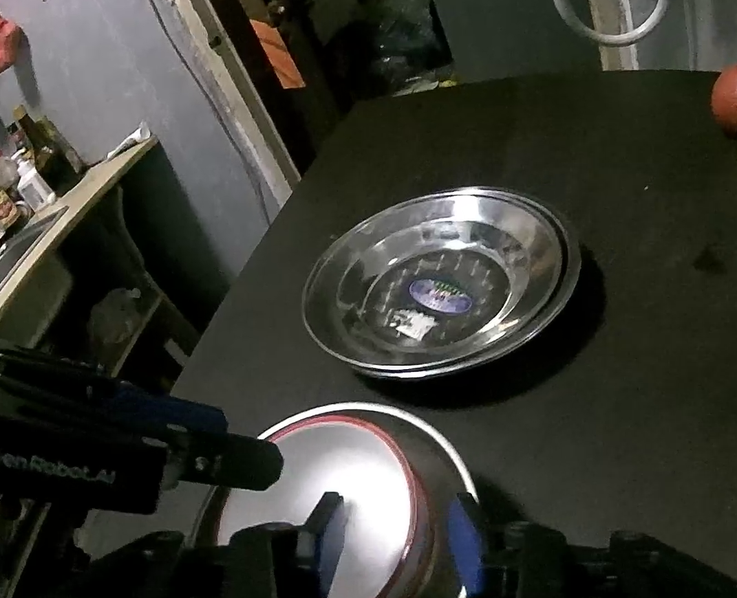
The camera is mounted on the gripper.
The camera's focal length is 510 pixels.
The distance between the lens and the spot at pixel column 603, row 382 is 24.3 centimetres.
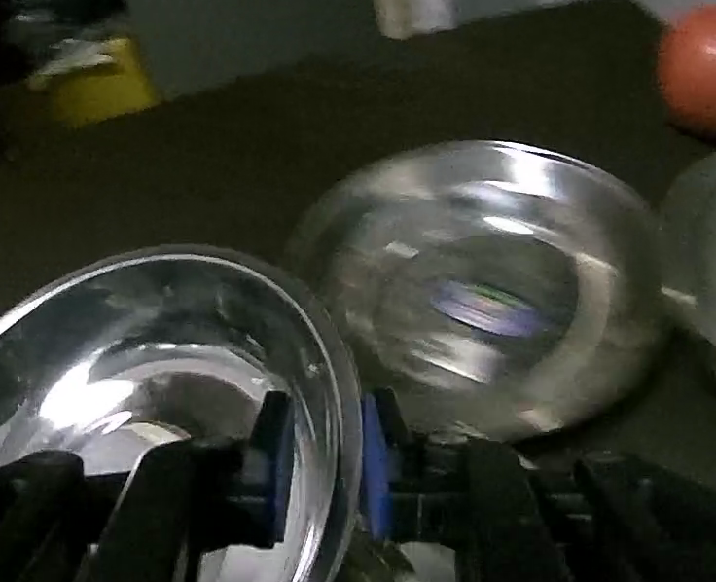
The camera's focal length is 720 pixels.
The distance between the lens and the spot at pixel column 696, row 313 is 21.9 centimetres.
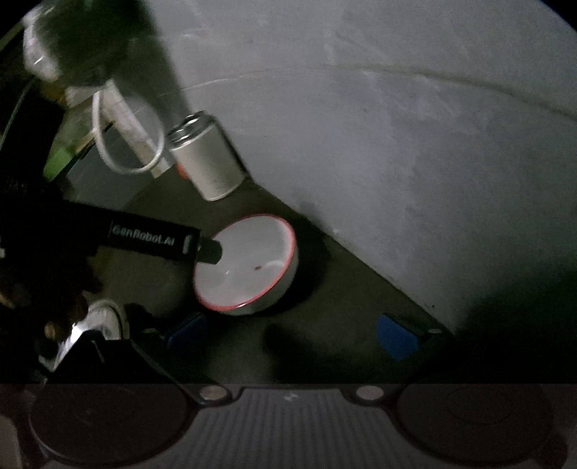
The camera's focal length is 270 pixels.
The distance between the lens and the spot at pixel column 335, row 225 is 21.5 centimetres.
